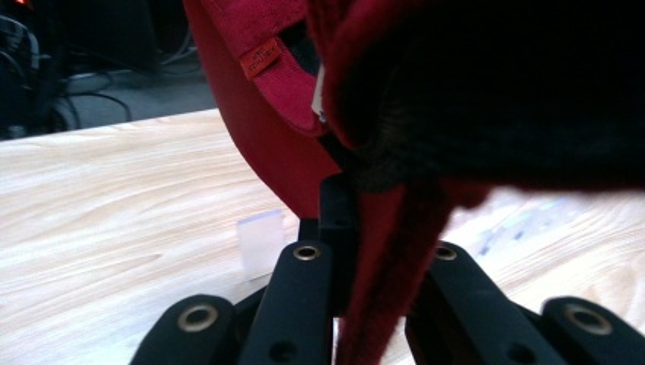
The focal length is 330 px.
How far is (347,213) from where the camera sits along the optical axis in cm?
8.7

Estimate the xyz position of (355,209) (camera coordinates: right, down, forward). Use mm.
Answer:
(9, 7, 89)

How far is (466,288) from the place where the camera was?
63 mm

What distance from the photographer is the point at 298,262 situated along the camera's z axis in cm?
7.0

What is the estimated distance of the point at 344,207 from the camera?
0.09 meters

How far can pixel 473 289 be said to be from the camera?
2.46 inches

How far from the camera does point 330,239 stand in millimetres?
81

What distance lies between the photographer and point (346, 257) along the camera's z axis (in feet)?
0.27

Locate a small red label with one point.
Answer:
[262, 60]

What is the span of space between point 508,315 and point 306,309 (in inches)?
1.37

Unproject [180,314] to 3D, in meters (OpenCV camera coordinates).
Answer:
(-0.025, 0.023, 0.057)

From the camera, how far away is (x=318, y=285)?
63mm
